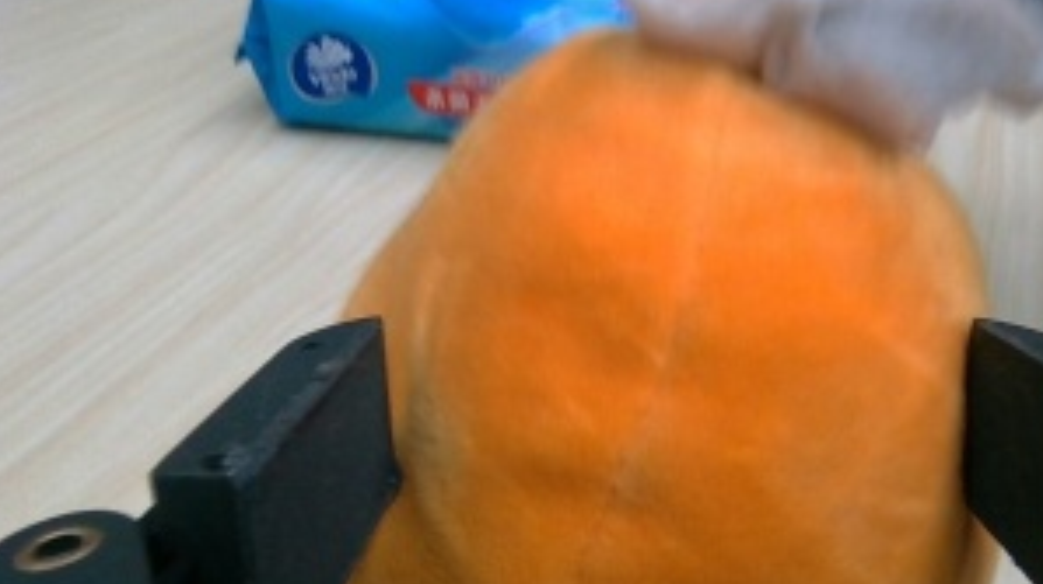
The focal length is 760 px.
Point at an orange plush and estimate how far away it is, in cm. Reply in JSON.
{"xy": [680, 550], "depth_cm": 7.7}
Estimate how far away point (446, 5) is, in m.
0.29
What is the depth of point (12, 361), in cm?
22.3
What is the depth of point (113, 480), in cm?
19.6
